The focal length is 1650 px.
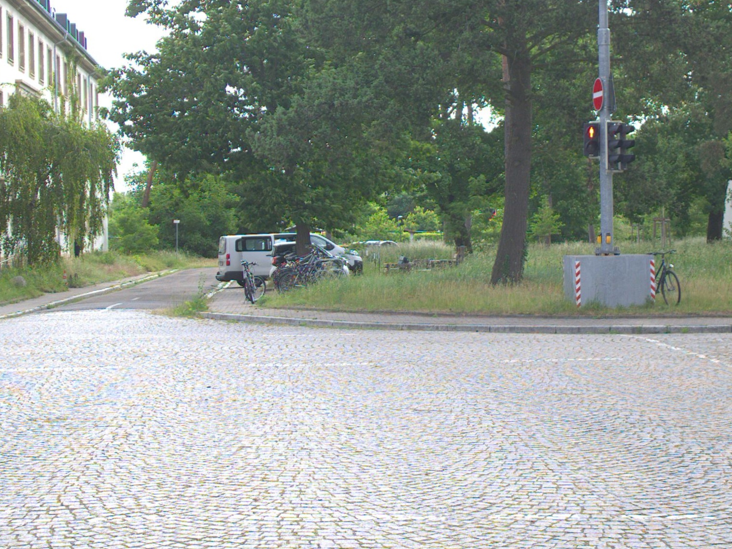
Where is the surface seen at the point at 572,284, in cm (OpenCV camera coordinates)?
(456, 22, 3654)

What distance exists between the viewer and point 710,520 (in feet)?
29.5

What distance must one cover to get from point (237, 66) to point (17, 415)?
3302 centimetres

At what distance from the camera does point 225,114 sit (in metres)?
49.6

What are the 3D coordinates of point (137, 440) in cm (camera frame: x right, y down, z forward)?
(-173, 124, 1248)

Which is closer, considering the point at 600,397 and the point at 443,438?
the point at 443,438

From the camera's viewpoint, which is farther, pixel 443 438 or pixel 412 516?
pixel 443 438

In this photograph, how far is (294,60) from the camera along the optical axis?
160 ft

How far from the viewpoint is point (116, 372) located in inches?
751

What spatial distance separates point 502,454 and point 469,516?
2478 millimetres

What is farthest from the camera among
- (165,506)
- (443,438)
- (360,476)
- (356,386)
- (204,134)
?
(204,134)

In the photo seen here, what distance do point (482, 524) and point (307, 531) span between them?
37.9 inches

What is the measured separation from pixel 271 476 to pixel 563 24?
87.5 ft

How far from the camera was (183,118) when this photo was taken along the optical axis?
160 feet

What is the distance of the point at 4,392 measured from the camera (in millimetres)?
16788

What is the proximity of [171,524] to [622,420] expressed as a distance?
5877 mm

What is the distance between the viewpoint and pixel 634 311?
29.1 m

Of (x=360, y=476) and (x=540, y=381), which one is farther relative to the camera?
(x=540, y=381)

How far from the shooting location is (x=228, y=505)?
9.33 meters

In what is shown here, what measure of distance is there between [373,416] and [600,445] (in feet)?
8.45

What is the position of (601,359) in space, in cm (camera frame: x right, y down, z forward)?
(281, 101, 1984)

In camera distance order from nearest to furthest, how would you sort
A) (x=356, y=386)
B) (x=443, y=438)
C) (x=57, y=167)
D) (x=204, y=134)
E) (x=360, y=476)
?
(x=360, y=476)
(x=443, y=438)
(x=356, y=386)
(x=204, y=134)
(x=57, y=167)

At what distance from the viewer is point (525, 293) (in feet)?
101
